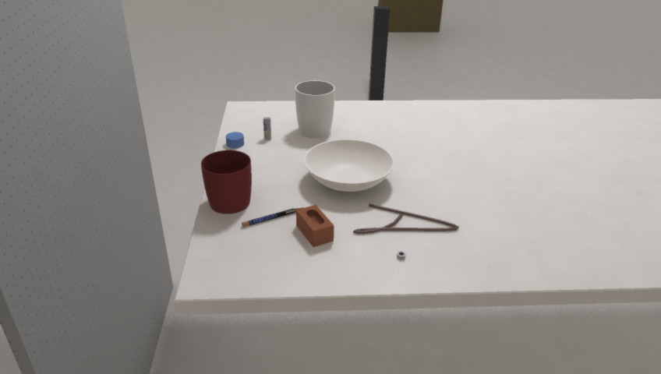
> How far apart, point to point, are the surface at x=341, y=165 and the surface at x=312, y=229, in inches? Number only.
10.2
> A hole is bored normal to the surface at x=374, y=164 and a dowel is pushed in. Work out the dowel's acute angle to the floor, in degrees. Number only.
48
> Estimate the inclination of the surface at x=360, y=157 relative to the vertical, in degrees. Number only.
47
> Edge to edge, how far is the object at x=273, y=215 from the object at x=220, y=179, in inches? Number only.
1.5
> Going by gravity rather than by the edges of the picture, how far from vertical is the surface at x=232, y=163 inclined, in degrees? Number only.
2
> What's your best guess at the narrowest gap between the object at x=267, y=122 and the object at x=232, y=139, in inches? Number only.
1.8
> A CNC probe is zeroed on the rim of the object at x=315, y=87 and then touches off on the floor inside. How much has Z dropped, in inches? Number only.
3.9
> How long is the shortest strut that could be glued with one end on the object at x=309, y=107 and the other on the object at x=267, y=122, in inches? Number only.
2.4
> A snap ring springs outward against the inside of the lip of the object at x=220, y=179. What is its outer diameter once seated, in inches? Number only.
3.3
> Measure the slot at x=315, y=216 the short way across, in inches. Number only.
0.7
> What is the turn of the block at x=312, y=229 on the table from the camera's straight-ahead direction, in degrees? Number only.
28
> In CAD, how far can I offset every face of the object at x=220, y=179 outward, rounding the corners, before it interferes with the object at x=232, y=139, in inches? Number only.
5.5
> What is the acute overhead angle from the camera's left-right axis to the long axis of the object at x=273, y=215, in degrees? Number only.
28
